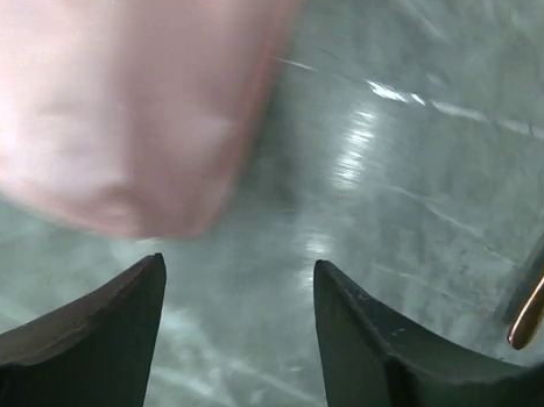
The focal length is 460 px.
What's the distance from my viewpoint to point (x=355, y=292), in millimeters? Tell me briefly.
From the lens, point (x=355, y=292) is about 113 millimeters away.

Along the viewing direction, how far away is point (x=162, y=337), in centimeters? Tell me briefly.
From where the picture was taken, point (x=162, y=337) is about 19.3 centimeters away.

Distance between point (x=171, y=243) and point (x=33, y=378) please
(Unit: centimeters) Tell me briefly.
The actual distance between point (x=171, y=243) and point (x=33, y=378) is close to 11.5 centimeters.

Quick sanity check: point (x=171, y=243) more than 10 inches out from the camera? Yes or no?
no

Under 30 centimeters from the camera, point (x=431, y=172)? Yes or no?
yes

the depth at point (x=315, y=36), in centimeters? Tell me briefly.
Point (x=315, y=36) has a depth from the camera of 15.3 centimeters.

